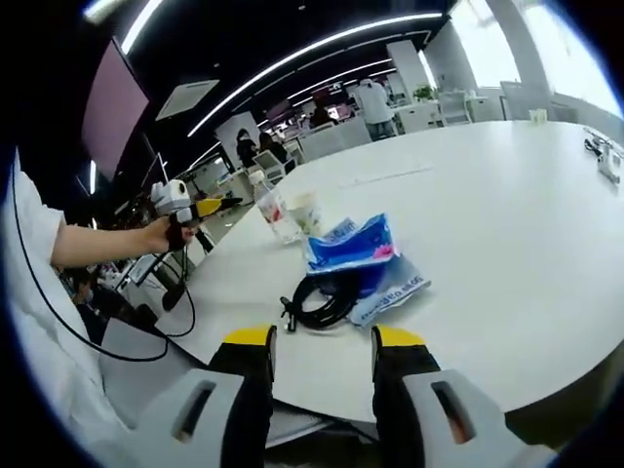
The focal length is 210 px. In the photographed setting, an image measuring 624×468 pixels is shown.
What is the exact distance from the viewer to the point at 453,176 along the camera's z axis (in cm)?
41.6

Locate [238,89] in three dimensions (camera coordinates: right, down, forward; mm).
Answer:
(-1779, -3173, 3286)

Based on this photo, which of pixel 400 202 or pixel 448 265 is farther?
pixel 400 202

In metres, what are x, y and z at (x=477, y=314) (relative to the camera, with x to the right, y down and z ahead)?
(0.173, 0.086, 0.168)

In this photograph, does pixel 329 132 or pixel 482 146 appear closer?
pixel 482 146

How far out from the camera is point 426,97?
8.355ft

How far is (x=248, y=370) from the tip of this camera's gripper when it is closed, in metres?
0.08

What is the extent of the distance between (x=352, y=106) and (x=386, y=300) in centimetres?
361.8

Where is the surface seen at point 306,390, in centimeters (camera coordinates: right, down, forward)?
(-1.7, 17.2, 18.3)

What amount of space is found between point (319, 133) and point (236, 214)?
337.6 cm

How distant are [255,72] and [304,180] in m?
3.94

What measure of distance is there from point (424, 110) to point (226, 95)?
3.97 meters

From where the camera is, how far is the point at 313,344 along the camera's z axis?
0.23m

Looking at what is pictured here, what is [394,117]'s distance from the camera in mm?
2638

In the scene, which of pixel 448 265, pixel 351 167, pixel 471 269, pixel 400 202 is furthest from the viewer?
pixel 351 167

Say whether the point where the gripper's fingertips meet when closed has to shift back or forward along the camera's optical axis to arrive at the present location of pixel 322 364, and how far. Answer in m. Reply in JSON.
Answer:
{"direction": "forward", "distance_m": 0.079}

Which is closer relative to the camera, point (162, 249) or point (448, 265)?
point (448, 265)

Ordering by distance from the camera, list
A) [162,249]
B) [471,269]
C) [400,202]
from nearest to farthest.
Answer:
[471,269], [162,249], [400,202]

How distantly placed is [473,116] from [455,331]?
11.363 ft

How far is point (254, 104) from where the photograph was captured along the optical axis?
4.50m

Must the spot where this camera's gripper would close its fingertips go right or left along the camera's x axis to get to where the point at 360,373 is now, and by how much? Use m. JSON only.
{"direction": "right", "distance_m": 0.030}

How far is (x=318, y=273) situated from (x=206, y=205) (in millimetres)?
232

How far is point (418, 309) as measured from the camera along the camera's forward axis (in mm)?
214

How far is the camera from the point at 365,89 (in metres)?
2.13

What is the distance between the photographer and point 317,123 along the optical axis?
2.76 meters

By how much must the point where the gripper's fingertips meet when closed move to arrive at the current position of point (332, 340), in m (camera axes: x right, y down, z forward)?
(0.003, 0.072, 0.101)

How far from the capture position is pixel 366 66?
383.2 cm
